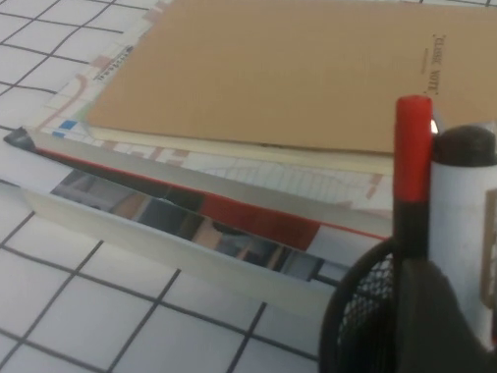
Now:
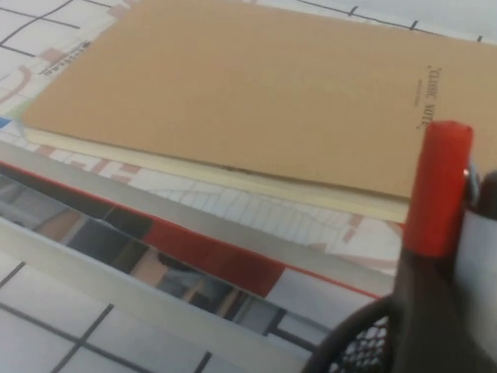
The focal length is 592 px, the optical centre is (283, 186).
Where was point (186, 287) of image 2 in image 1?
[239, 247]
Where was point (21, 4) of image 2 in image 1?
[63, 15]
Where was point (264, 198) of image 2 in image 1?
[296, 168]
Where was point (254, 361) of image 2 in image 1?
[302, 304]
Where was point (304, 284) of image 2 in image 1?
[337, 236]
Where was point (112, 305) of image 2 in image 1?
[180, 269]
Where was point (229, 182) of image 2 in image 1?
[265, 156]
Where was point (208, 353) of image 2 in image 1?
[264, 303]
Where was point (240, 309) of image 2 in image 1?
[285, 262]
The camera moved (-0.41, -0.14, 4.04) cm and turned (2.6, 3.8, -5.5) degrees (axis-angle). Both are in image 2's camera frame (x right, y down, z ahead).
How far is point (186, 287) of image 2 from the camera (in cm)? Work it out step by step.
Match in image 1: (239, 247)
Lens distortion: small
Corrected for the turn = (239, 247) rotated by (-2.6, -3.8, 5.5) degrees = (192, 268)
Parallax in y = 268 - 287 = -19 px
Pixels from centre = 268 - 186 = 82 px
Depth = (focal length * move down - pixels from centre * move ahead) / parallax = (592 * (-0.14) - 82 * 4.04) / (-19) = (-82.88 - 331.28) / (-19) = -414.16 / (-19) = 21.8 cm
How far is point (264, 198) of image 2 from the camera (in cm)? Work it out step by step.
Match in image 1: (296, 168)
Lens distortion: small
Corrected for the turn = (296, 168) rotated by (-2.6, -3.8, 5.5) degrees = (257, 194)
Parallax in x = 257 - 264 = -7 px, too small to triangulate
Depth by eye ~ 22.8 cm
